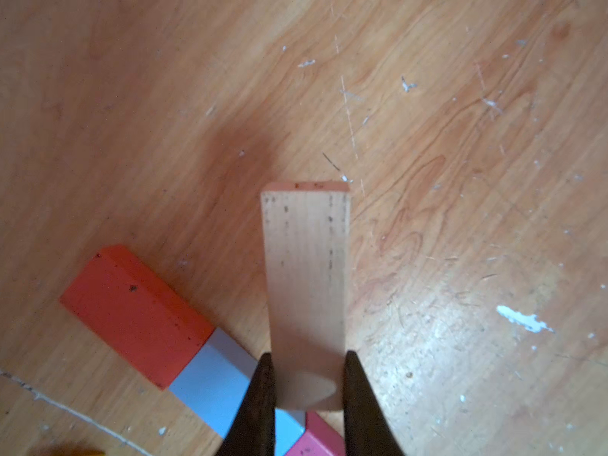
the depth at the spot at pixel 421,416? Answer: 13.4 cm
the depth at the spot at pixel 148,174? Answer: 12.2 cm
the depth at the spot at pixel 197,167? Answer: 12.2 cm
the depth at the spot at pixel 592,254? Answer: 12.7 cm
